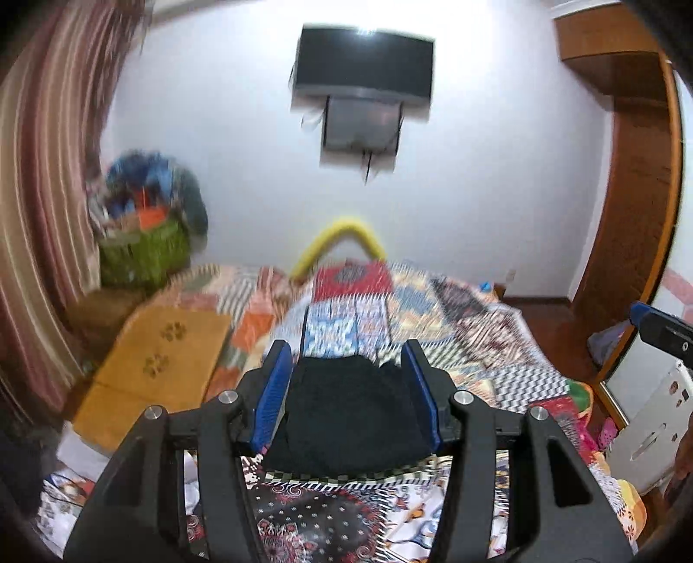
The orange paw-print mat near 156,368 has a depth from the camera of 505mm.
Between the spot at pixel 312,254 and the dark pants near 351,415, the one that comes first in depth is the dark pants near 351,415.
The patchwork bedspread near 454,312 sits 716mm from the camera.
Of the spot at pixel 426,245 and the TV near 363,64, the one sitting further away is the spot at pixel 426,245.
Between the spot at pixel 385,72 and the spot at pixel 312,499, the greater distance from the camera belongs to the spot at pixel 385,72.
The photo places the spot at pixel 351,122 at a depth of 1187mm.
